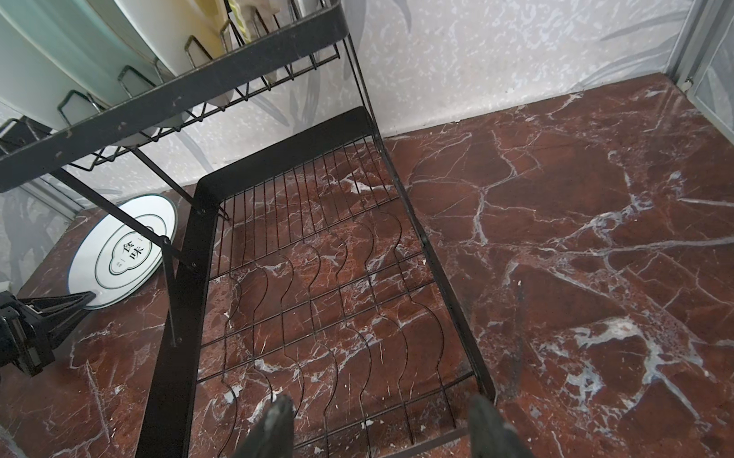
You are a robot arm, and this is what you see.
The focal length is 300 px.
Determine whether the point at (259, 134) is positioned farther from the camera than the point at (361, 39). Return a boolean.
true
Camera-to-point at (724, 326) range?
9.3 inches
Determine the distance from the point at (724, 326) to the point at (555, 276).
4.9 inches
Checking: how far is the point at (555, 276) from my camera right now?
11.8 inches
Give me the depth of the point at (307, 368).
12.9 inches
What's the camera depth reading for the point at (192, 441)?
12.6 inches
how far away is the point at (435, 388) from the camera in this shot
10.9 inches
